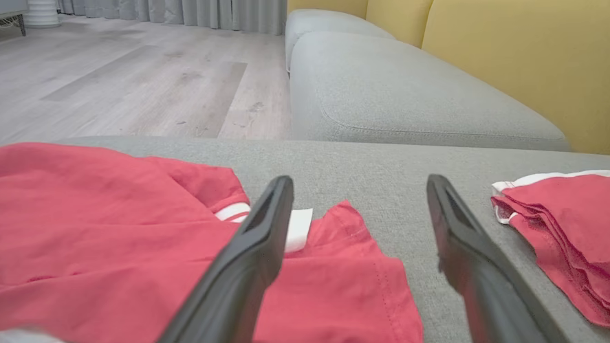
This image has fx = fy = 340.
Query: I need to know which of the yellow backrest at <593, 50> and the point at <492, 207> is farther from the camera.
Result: The yellow backrest at <593, 50>.
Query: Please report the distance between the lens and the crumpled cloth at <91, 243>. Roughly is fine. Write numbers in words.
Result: Twenty centimetres.
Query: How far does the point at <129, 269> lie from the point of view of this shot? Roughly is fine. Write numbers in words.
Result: Eighteen centimetres.
